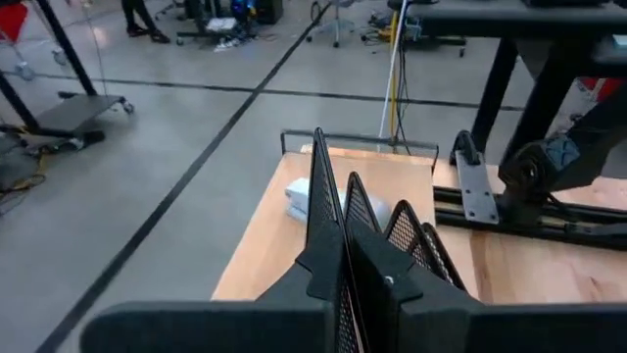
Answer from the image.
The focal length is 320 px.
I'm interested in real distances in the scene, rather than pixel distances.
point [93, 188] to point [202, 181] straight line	0.61 metres
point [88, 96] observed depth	2.34 metres
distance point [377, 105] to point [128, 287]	1.96 metres
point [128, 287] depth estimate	1.30 metres
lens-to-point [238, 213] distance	1.60 metres
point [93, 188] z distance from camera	1.77 metres
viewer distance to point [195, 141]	2.11 metres
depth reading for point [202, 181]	1.79 metres
